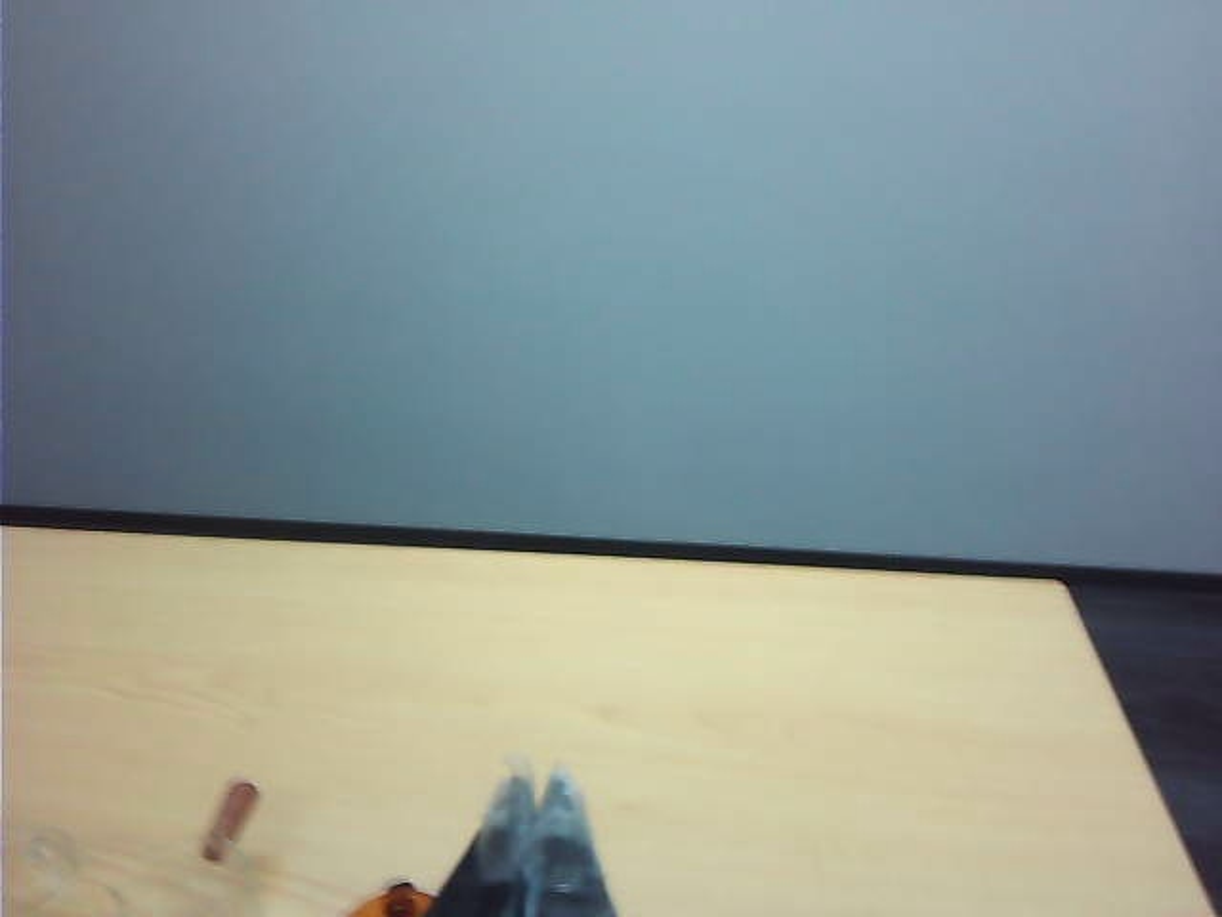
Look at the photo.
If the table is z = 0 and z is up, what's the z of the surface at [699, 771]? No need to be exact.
~0 cm
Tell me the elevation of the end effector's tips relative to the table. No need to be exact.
~35 cm
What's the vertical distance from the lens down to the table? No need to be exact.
~43 cm
